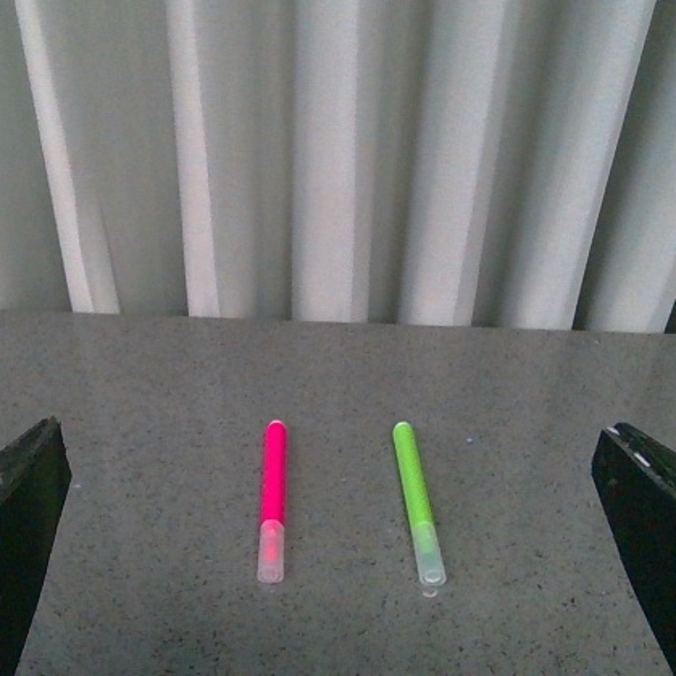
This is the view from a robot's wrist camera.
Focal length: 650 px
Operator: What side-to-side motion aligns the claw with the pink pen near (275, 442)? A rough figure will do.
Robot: 3 mm left
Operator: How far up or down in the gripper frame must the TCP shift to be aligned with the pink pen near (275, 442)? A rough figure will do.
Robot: 259 mm down
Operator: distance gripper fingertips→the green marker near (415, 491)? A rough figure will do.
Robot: 360 mm
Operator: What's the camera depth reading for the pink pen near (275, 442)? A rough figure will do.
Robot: 471 mm
